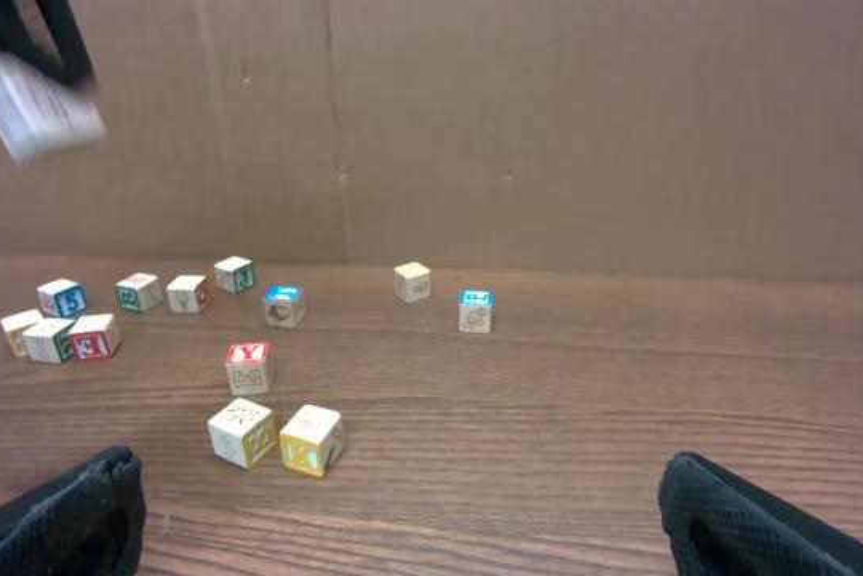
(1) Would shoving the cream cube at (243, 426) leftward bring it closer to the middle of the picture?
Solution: No.
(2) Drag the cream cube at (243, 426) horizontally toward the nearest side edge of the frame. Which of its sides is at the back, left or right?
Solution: Right.
